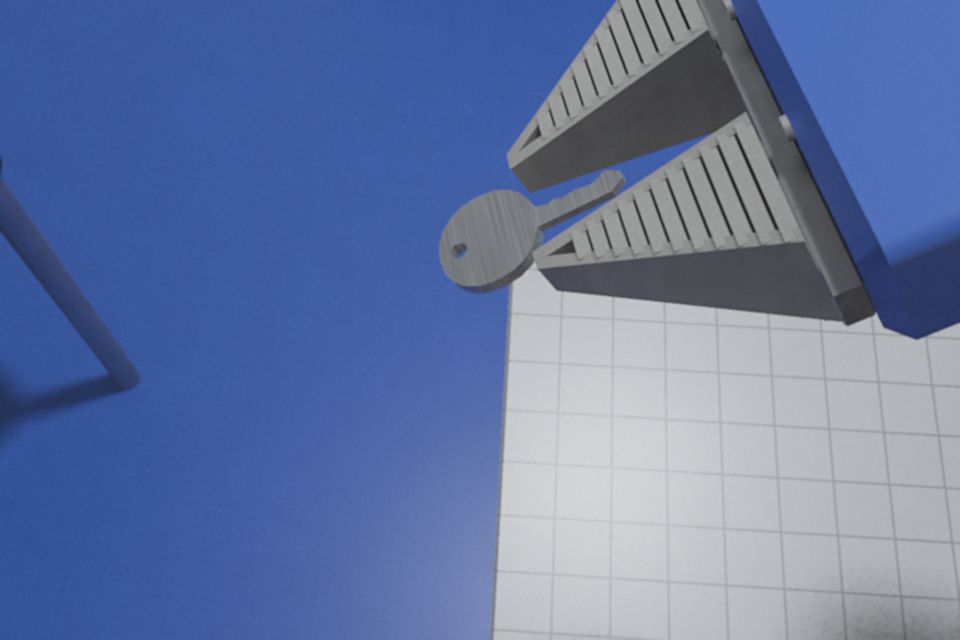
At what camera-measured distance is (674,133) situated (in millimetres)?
237

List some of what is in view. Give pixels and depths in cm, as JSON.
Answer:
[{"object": "key", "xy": [510, 232], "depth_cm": 23.3}]

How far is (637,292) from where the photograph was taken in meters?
0.219

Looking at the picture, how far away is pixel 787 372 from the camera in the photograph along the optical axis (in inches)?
22.13

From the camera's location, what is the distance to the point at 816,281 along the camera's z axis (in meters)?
0.195

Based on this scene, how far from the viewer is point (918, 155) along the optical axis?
7.04 inches

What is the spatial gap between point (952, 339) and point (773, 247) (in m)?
0.431

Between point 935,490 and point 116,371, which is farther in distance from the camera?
point 116,371

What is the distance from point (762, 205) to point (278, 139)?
1325 millimetres

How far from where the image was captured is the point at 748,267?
197 millimetres

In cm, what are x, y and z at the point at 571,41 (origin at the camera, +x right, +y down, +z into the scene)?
(12.8, -39.0, 153.3)

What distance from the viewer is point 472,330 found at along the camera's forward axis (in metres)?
1.337

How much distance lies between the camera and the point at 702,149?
20.4cm

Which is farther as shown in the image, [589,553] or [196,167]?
[196,167]

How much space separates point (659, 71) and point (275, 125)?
1.303 m

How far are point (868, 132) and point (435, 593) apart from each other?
1.072 m

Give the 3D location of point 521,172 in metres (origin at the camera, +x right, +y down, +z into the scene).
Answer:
(0.009, -0.032, 0.238)

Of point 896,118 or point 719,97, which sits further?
point 719,97
